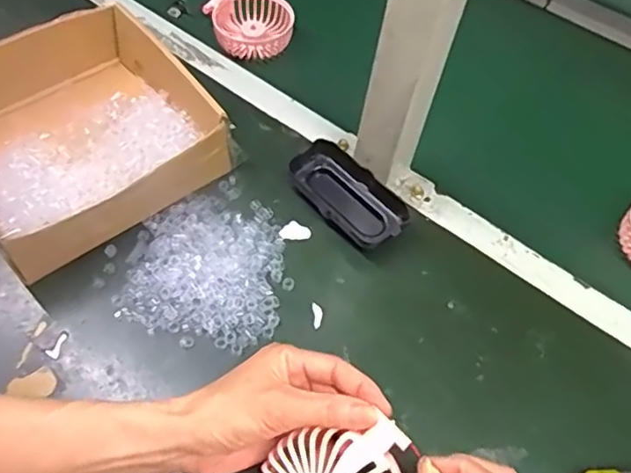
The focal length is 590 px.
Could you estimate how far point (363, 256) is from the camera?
49.4 cm

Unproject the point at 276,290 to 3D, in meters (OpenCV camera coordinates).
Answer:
(-0.031, 0.043, 0.468)

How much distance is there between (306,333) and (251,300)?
0.050 meters

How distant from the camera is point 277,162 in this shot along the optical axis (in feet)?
1.770

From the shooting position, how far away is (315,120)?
0.585 m

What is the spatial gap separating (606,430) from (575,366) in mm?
47

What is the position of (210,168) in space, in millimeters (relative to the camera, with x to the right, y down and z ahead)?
(-90, -58, 501)

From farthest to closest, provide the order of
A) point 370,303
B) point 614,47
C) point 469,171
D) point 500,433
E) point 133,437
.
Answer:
point 614,47
point 469,171
point 370,303
point 500,433
point 133,437

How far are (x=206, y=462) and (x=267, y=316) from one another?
5.04 inches

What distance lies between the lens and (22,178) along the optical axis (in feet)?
1.558

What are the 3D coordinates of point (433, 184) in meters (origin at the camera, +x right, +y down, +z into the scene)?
(0.108, -0.048, 0.553)

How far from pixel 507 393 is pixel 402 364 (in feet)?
0.248

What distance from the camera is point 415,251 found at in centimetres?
49.7

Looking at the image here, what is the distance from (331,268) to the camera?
1.597 ft

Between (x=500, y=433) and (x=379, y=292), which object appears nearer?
(x=500, y=433)

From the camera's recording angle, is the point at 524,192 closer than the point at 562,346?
No

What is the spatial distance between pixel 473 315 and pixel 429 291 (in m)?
0.038

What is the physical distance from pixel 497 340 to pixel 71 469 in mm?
311

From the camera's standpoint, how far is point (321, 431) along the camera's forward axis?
0.356 meters

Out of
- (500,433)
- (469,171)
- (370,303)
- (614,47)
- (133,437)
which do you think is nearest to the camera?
(133,437)

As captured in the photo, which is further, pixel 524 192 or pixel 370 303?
pixel 524 192

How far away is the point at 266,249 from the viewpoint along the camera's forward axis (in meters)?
0.480

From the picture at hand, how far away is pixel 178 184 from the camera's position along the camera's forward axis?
1.582 feet
